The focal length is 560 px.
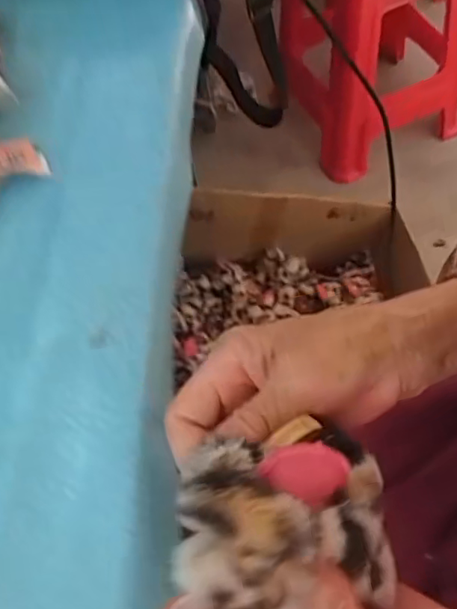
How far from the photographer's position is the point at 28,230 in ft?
1.320

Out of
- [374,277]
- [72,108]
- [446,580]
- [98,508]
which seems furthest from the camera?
[374,277]

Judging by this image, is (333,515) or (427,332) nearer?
(333,515)

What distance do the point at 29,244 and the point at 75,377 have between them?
0.114 m

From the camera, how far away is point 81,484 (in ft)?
0.973

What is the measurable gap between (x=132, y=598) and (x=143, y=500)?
0.047m

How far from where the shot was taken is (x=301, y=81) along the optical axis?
1.464 m

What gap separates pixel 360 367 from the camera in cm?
24.4

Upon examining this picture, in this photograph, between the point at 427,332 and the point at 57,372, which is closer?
the point at 427,332

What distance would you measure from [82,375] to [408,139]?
1.258 m

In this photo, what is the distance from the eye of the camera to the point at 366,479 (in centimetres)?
22.8

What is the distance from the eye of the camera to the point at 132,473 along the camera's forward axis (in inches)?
11.71

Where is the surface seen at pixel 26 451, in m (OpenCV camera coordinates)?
(-0.106, 0.079, 0.307)

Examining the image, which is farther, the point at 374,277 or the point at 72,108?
the point at 374,277

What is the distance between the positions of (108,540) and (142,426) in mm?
61

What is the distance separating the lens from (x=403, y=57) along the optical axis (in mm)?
1586

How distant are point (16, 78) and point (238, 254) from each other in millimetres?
666

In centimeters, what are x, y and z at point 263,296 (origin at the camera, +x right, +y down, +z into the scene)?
(6.9, -1.1, 105.5)

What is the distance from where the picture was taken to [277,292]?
105.4cm

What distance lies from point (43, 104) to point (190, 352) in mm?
529

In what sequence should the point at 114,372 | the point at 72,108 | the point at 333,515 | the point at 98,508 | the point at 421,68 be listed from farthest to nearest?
the point at 421,68
the point at 72,108
the point at 114,372
the point at 98,508
the point at 333,515

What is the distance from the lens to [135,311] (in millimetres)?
350

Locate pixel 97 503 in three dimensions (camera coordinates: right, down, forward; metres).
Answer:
(-0.067, 0.104, 0.291)
